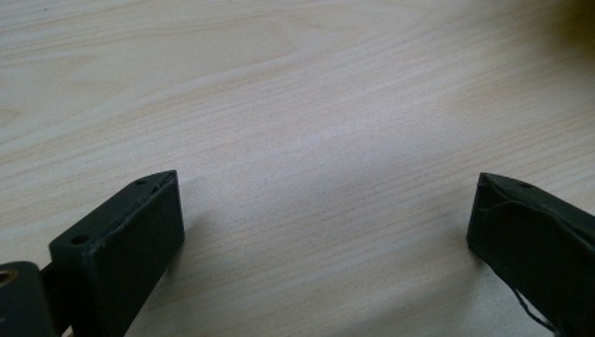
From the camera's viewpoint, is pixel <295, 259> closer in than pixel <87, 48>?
yes
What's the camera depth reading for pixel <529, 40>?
5.4 inches
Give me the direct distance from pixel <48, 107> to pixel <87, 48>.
1.3 inches
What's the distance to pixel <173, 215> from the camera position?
3.2 inches
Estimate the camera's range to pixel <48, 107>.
4.9 inches
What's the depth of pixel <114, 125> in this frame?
4.7 inches
